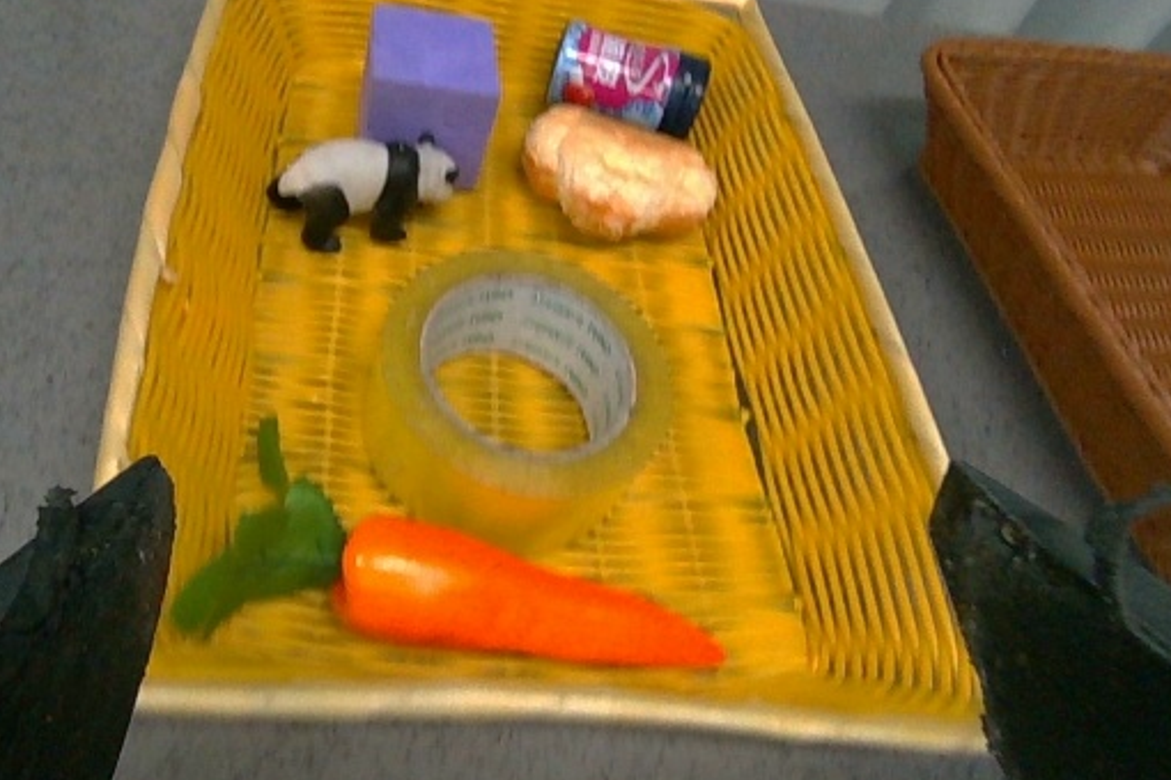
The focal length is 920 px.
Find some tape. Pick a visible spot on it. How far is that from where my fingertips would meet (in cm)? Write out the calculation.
Where the fingertips would meet: pixel (553, 490), depth ≈ 10.2 cm
Tape: pixel (536, 308), depth ≈ 37.2 cm
Ahead = object depth - fingertip depth = 37.2 - 10.2 = 27.0 cm
Right of the fingertips ≈ 2.1 cm
Down from the fingertips ≈ -2.5 cm
Distance = sqrt(ahead^2 + right^2 + down^2) = sqrt(27.0^2 + 2.1^2 + (-2.5)^2) = 27.2 cm
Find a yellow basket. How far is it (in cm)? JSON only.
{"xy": [774, 526], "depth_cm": 37.4}
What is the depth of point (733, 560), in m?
0.360
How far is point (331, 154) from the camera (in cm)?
39.5
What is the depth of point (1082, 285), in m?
0.411
